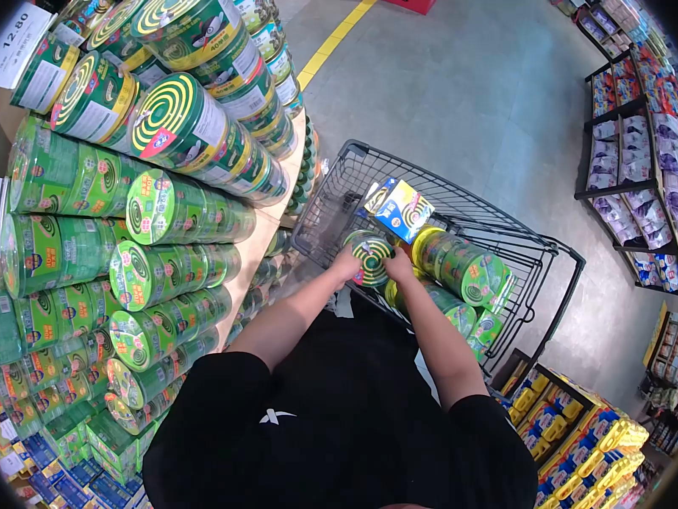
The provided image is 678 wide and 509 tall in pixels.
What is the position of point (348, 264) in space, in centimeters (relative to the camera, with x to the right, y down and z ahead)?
(2.1, 2.3, 57.5)

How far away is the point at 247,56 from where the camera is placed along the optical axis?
30.1 centimetres

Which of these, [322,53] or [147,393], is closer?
[147,393]

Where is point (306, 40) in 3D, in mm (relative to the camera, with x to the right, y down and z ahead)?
(-204, -1407, 1274)

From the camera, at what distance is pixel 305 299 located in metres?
0.484

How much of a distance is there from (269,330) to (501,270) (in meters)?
0.539

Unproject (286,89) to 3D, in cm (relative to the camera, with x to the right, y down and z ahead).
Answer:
(-13.6, -43.5, 57.6)

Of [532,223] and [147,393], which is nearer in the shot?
[147,393]

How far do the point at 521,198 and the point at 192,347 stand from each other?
6.046ft

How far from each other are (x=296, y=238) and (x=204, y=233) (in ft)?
0.901

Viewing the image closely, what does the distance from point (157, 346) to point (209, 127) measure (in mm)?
411

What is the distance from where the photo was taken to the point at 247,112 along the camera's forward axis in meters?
0.422

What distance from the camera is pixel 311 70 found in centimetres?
131.8

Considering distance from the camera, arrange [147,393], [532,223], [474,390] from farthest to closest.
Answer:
1. [532,223]
2. [147,393]
3. [474,390]

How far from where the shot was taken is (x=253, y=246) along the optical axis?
0.762 m

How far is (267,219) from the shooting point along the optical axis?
0.758m

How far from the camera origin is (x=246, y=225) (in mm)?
698

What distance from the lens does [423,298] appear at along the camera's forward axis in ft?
1.660

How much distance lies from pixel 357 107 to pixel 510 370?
1.884m

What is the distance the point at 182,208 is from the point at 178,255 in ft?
0.410

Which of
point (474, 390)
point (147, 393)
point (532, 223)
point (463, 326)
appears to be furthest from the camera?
point (532, 223)

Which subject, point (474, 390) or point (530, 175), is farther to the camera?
point (530, 175)

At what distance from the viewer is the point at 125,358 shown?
369 mm
